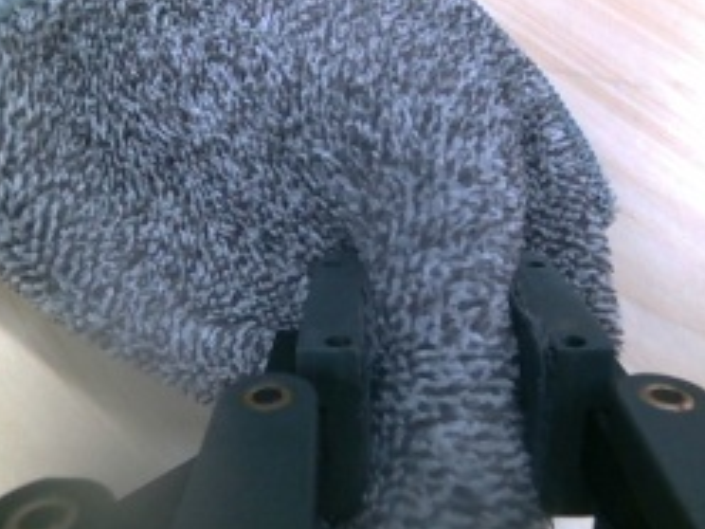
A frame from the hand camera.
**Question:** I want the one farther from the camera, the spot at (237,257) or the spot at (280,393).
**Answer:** The spot at (237,257).

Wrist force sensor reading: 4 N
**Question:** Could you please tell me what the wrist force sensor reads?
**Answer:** It reads 4 N.

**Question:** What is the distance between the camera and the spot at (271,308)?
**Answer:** 9.9 cm.

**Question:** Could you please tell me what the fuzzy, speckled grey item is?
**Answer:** A piece of cloth.

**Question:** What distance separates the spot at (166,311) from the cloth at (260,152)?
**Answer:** 3.3 cm.

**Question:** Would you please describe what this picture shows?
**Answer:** A dark gripper's two fingers are on either side of a fold of speckled grey cloth lying on a pale, wood-like surface.

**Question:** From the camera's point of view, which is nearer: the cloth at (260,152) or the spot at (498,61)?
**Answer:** The cloth at (260,152).

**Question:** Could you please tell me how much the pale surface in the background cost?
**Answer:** I'm sorry, but I can't tell its price from a photo.

